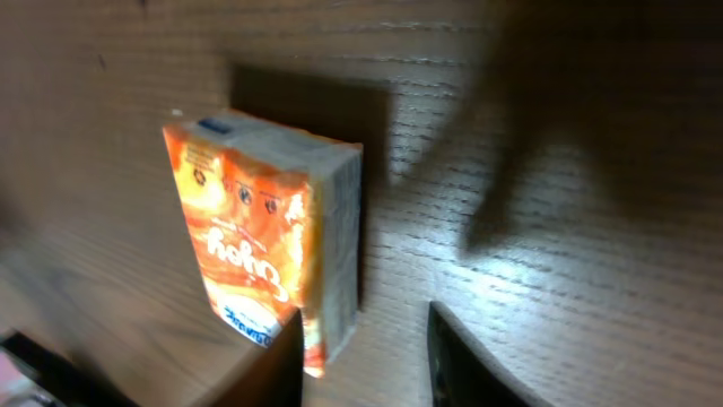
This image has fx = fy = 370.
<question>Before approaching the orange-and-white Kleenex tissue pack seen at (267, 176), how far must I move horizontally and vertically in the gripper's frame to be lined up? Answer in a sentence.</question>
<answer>To line the gripper up with the orange-and-white Kleenex tissue pack seen at (267, 176) in its own frame, it should move 21 millimetres to the left and 41 millimetres up.</answer>
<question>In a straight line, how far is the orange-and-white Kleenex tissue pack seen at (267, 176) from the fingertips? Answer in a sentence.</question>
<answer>The Euclidean distance from the gripper fingertips to the orange-and-white Kleenex tissue pack seen at (267, 176) is 47 millimetres.</answer>
